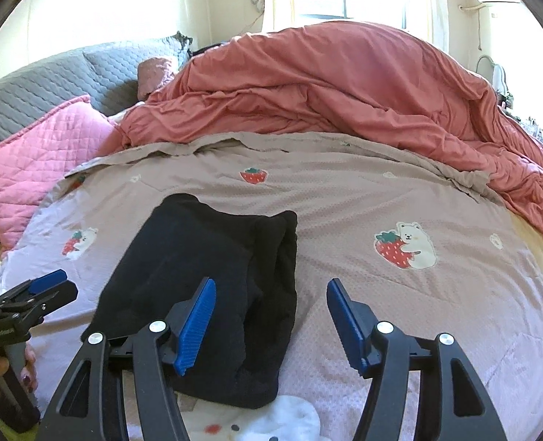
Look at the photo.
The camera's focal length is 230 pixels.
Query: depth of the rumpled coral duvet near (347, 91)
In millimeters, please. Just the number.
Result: 488
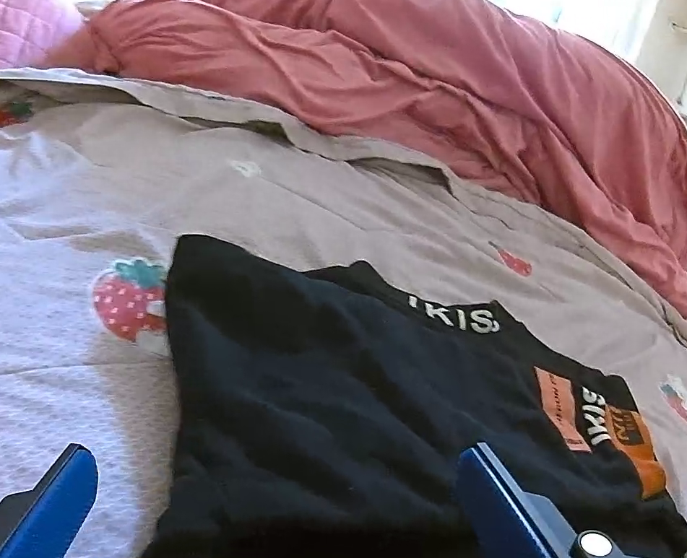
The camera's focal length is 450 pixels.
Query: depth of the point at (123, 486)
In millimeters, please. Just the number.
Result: 139
